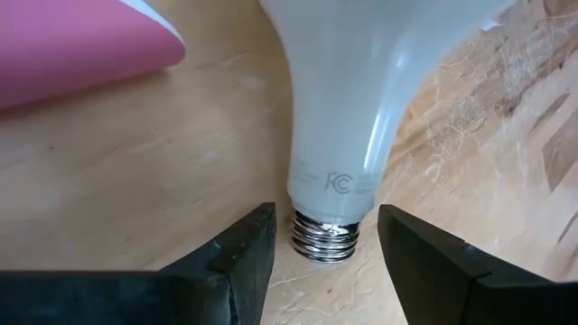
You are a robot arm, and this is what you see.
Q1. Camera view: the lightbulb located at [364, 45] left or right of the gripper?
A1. Right.

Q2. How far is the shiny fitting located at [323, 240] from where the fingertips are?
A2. 11 mm.

